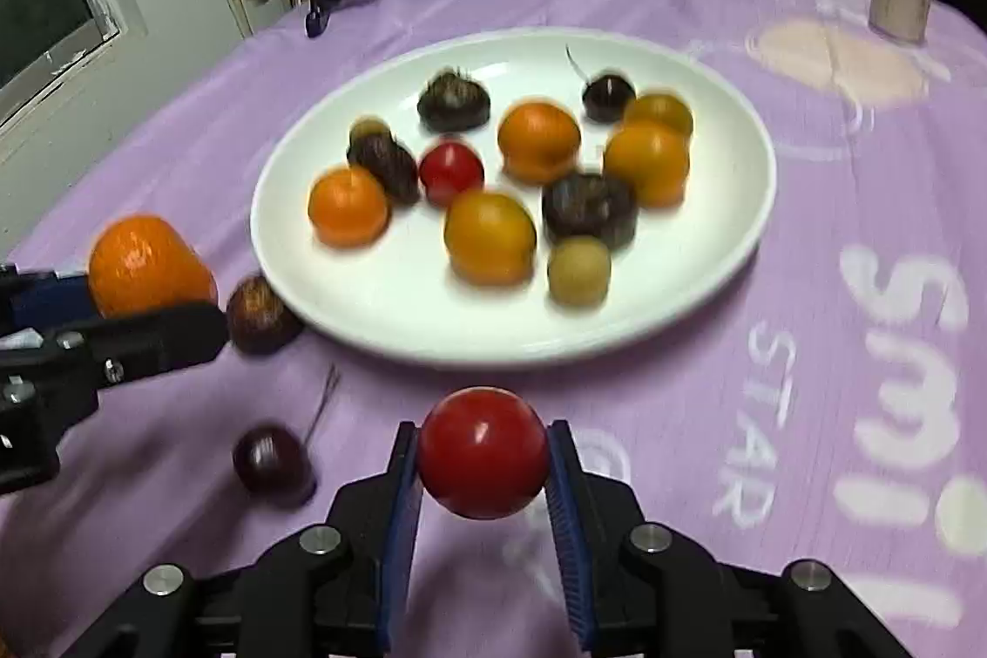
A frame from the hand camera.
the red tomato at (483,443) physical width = 0.026m
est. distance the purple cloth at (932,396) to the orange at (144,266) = 0.278m
